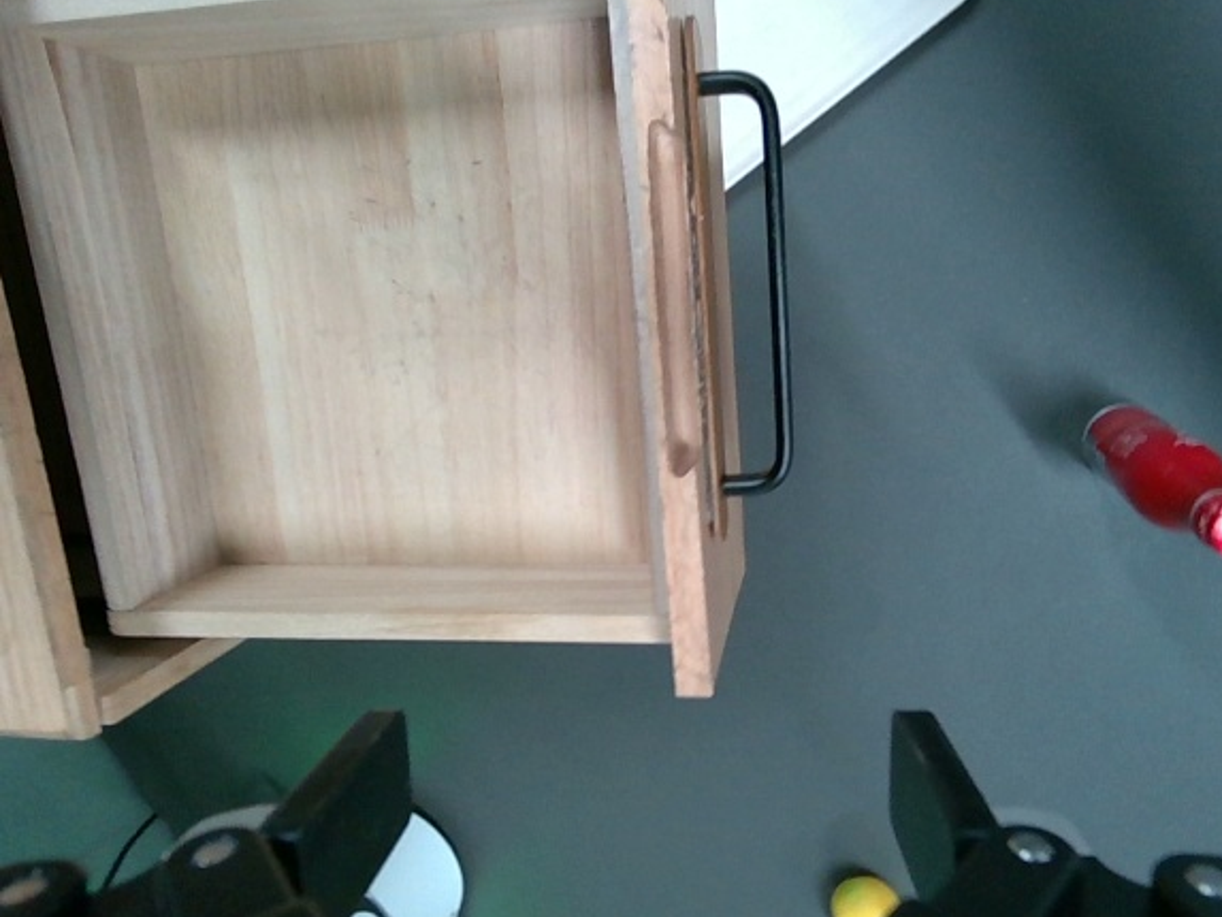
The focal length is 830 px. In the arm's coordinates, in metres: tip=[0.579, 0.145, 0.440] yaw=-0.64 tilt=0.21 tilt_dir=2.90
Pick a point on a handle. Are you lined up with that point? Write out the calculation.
Handle: pixel (713, 82)
Where the gripper would land: (760, 477)
Error right in the picture ≈ -0.017 m
Error up in the picture ≈ 0.154 m
Picture right, in the arm's axes = (cos(yaw), sin(yaw)) = (cos(-0.64), sin(-0.64)) = (0.802, -0.597)
Picture up, in the arm's axes = (-sin(yaw), cos(yaw)) = (0.597, 0.802)
Move = error right × picture right + error up × picture up = -0.017 × (0.802, -0.597) + 0.154 × (0.597, 0.802) = (0.078, 0.134) m
Goal = tip + move = (0.579, 0.145) + (0.078, 0.134) = (0.657, 0.279) m
Length of the move = √(0.078² + 0.134²) = 0.155 m
Lined up (within 0.02 m)? 0.155 ≥ 0.02, so no
